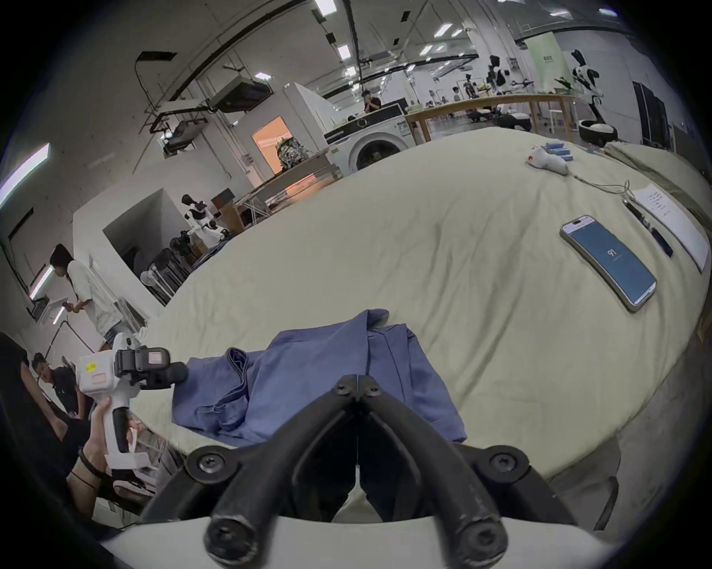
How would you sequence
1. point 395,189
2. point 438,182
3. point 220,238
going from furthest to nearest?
point 220,238, point 395,189, point 438,182

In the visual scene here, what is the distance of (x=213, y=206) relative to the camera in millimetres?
4635

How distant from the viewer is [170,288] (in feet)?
10.856

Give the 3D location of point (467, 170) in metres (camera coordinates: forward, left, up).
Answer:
(0.433, -0.281, 0.288)

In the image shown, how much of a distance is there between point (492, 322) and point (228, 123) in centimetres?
766.2

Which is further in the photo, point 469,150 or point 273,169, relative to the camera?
point 273,169

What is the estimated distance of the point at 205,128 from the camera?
396.4cm

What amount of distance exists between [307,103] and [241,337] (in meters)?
6.838

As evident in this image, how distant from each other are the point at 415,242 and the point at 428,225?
0.048m

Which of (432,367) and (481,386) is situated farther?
(432,367)

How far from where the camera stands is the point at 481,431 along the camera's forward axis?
0.387ft

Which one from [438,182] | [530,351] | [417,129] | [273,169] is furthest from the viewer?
[273,169]

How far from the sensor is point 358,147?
4.251ft

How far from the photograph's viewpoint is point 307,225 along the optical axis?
0.625 metres

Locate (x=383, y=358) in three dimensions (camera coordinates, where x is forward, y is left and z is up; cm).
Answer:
(18.1, -2.5, -6.6)

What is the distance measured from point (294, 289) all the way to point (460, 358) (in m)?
0.301

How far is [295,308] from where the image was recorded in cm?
33.6

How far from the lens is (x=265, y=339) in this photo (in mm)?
315

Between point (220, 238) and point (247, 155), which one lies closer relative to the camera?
point (220, 238)

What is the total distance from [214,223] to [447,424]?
4.473 meters

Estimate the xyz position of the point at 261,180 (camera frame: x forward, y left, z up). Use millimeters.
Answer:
(5637, 2924, 3245)

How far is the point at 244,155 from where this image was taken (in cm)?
502.5

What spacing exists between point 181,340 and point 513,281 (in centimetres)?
76.2
